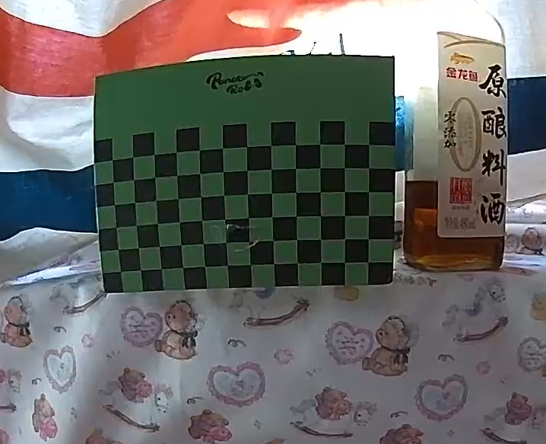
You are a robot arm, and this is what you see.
The spot at [112, 429] and the spot at [59, 66]: distance? Measure in millimetres.

Approx. 281 mm

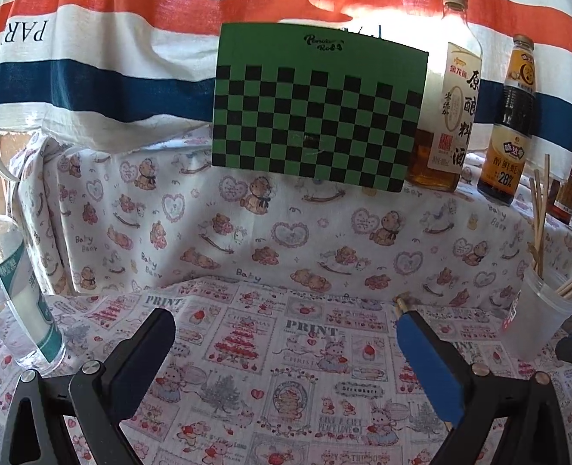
The spot at [275, 259] and the spot at [102, 74]: distance? Measure in millimetres.

Approx. 306 mm

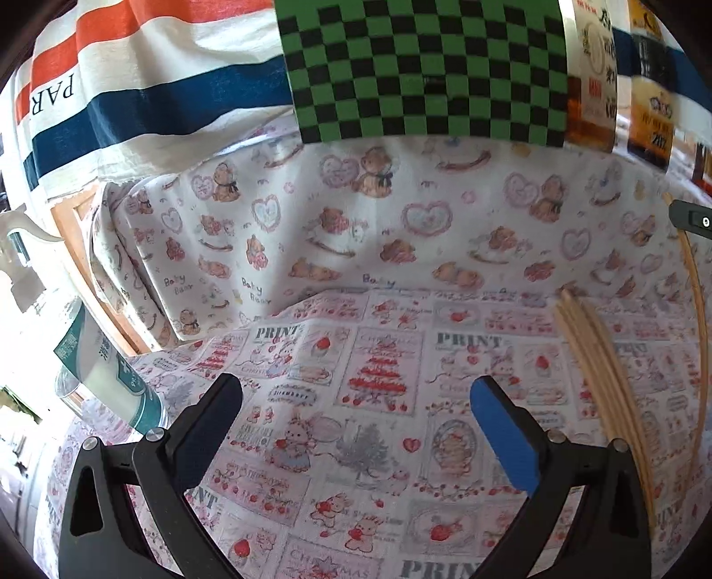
The spot at [390, 161] and the spot at [225, 246]: distance? Measure in millimetres.

Approx. 180 mm

